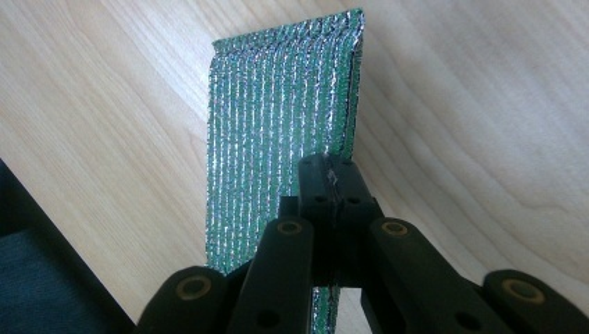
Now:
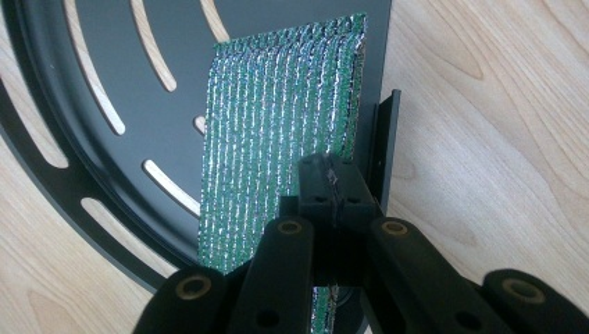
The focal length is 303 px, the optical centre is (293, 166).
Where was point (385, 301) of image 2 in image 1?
on the gripper
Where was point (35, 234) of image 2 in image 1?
out of view
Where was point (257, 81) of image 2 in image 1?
moved
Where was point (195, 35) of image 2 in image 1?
out of view
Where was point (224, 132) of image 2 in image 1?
moved
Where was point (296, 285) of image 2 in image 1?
on the gripper
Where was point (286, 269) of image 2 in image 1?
on the gripper
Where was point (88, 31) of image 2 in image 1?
out of view
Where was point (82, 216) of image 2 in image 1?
out of view
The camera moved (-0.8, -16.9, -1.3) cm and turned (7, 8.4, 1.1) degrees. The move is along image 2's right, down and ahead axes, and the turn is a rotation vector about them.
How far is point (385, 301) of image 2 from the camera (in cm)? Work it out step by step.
Match in image 1: it moves with the camera, so can't triangulate
Estimated depth: about 6.6 cm
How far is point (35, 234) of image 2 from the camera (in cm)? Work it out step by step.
Match in image 1: out of view, so can't triangulate
Estimated depth: about 18.4 cm
